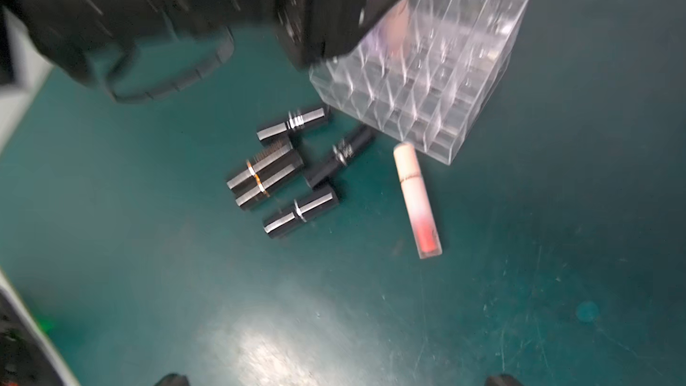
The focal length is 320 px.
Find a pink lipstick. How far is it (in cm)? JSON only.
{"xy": [416, 197], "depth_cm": 26.9}
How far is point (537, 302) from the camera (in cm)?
24.0
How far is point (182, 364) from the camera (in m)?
0.322
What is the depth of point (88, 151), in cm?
44.0
